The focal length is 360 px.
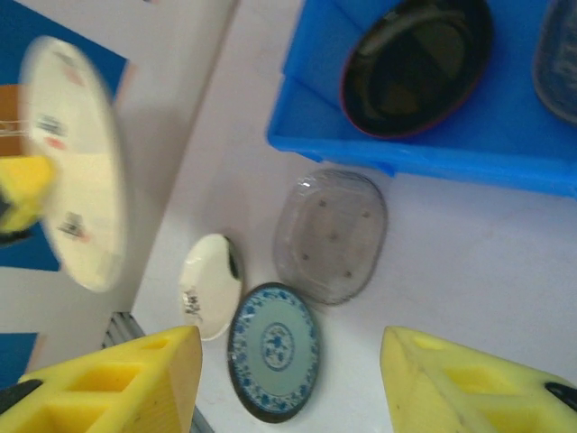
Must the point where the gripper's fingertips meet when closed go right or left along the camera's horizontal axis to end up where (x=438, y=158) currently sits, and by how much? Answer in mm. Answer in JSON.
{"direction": "right", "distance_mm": 97}

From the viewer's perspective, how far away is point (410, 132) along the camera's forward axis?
32.3 centimetres

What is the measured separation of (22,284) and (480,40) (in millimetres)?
756

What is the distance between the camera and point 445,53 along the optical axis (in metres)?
0.323

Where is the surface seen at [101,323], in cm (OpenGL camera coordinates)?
(-38.8, -22.4, -73.6)

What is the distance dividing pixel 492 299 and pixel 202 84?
663 mm

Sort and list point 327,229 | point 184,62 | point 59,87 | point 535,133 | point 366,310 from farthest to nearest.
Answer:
point 184,62, point 327,229, point 366,310, point 535,133, point 59,87

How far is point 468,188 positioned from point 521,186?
47 millimetres

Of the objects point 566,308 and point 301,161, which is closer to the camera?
point 566,308

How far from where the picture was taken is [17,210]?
0.827 ft

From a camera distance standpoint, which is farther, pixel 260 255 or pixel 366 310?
pixel 260 255

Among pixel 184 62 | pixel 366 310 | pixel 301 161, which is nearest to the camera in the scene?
pixel 366 310

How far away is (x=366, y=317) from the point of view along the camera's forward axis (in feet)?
1.136

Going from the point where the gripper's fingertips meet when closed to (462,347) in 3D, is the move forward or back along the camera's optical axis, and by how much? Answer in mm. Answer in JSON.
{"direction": "back", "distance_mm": 17}

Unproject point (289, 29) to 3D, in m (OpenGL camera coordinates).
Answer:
(0.005, 0.285, -0.536)

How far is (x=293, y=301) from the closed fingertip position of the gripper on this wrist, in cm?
31.6

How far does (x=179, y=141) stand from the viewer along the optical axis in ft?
2.413

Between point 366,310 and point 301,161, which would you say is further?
point 301,161

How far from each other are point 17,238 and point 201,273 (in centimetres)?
27.7

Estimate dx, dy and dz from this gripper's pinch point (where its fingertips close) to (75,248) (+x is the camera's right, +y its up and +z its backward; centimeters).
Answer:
(-15.1, 1.1, -15.6)

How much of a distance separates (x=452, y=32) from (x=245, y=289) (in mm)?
371

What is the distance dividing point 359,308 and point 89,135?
0.911 ft

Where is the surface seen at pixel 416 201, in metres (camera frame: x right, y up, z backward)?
(0.124, 0.014, -0.337)

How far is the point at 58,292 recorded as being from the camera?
2.170ft

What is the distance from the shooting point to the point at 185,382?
8.2 centimetres

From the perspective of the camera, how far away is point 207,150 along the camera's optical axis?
624 mm

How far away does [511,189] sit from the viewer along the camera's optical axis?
0.283 meters
